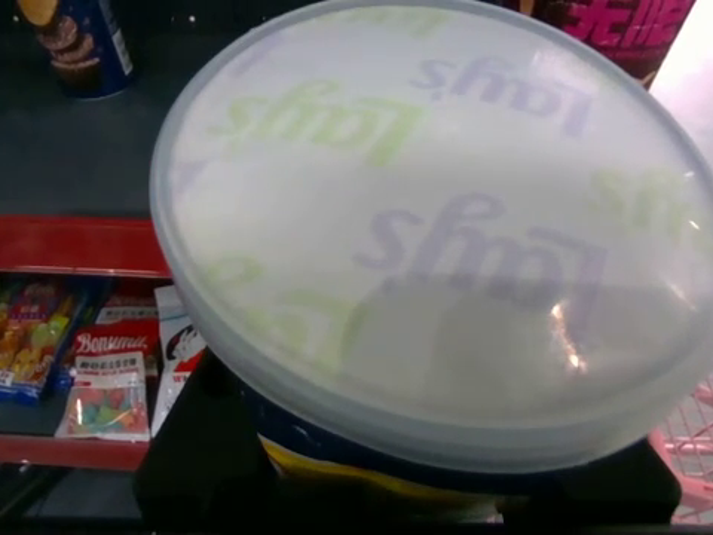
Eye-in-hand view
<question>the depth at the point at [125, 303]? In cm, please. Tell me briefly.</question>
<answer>The distance from the camera to the point at [125, 303] is 75.5 cm.</answer>
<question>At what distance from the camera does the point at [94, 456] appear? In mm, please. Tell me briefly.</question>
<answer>The camera sees the point at [94, 456] at a depth of 646 mm.</answer>
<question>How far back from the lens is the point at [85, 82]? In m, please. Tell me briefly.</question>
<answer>Along the camera's viewing axis, the point at [85, 82] is 0.402 m out.</answer>
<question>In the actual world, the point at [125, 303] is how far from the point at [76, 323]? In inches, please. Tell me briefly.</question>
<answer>The 3D distance between the point at [125, 303] and the point at [76, 323] comes to 2.9 in.</answer>
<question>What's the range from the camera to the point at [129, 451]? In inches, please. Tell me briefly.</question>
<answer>The camera is separated from the point at [129, 451] by 25.1 in.</answer>
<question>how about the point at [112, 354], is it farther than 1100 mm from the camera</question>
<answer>No.</answer>
